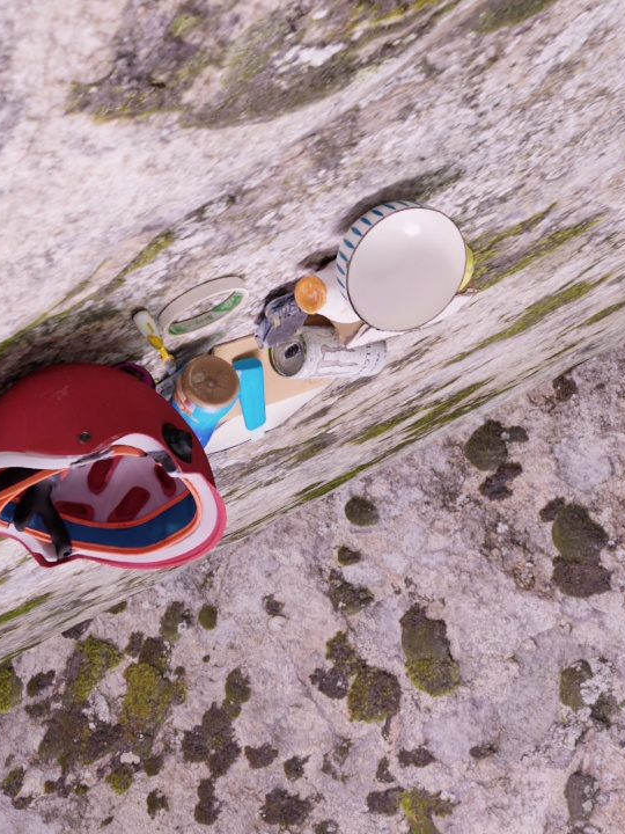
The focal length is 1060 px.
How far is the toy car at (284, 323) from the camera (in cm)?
107.5
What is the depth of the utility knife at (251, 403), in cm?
122.9
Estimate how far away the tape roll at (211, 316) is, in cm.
96.3
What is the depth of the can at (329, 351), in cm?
118.3
